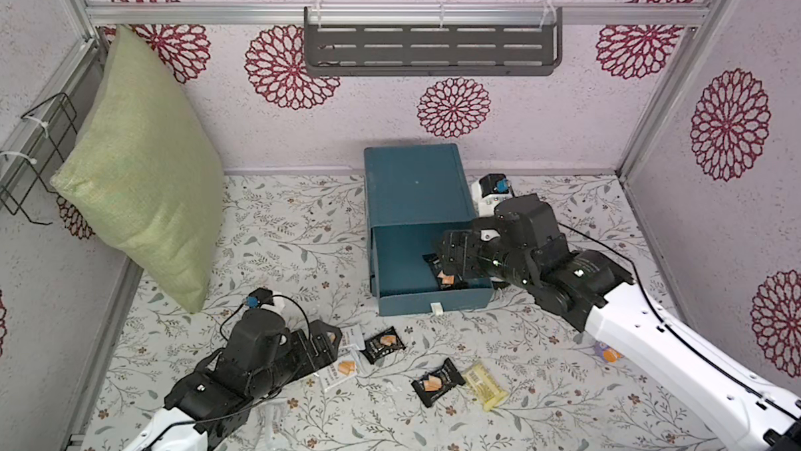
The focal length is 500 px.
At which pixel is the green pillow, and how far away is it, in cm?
(158, 206), 85.9 cm
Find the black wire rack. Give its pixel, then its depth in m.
(26, 178), 0.770 m
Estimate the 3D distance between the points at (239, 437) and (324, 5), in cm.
79.6
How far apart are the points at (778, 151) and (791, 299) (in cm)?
24.3
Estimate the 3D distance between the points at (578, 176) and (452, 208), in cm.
52.7
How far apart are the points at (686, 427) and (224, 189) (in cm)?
106.3
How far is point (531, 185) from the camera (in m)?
1.231
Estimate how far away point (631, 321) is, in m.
0.502
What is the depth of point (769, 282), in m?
0.848
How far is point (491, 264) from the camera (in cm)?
67.3
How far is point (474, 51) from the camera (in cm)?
95.3
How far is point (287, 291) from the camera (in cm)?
103.2
